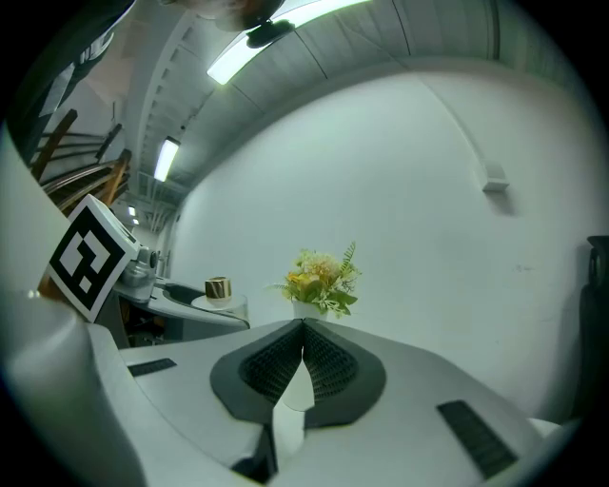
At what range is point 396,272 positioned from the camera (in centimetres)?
33.1

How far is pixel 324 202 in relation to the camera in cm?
51.2

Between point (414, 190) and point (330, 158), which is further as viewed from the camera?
point (330, 158)

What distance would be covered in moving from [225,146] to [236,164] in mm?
973

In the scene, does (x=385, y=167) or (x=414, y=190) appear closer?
(x=414, y=190)

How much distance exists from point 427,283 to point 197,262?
149.2 centimetres

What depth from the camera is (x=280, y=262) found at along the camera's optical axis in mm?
556

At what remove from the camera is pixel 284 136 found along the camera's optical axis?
82.0 cm

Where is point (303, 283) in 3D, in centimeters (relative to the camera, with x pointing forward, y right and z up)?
(23.0, -0.4, -6.8)

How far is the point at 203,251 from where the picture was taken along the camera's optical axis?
105.5cm

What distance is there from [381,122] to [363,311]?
0.721 m

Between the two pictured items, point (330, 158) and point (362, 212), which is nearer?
point (362, 212)

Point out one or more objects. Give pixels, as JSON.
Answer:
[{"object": "container", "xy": [218, 289]}]

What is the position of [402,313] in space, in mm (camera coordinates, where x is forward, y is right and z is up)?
(295, 239, -176)

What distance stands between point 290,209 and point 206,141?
6.871 ft

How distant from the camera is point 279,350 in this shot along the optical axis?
0.073m

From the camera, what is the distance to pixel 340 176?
0.503 m

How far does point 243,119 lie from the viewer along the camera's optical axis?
127.7 centimetres
